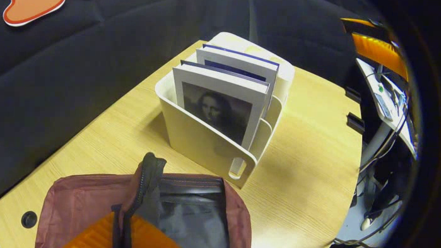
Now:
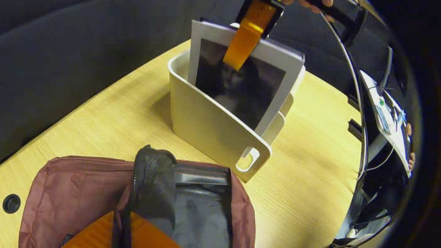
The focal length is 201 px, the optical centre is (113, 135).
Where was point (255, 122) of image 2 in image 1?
[241, 133]
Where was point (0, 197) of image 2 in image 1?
[18, 214]
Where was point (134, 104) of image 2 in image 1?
[133, 122]
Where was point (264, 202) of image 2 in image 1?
[260, 206]
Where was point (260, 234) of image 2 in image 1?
[257, 236]
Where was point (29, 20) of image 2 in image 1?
[26, 59]
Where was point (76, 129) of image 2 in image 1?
[82, 150]
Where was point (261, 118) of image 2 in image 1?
[246, 129]
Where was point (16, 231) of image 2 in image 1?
[33, 243]
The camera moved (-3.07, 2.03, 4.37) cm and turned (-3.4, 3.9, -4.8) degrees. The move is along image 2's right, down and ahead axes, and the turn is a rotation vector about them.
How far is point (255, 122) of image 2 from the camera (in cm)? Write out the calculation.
In image 1: (241, 133)
Lens distortion: too large to triangulate
Estimated depth ≈ 27.0 cm
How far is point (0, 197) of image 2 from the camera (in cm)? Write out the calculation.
In image 1: (18, 214)
Lens distortion: too large to triangulate
Estimated depth ≈ 42.6 cm
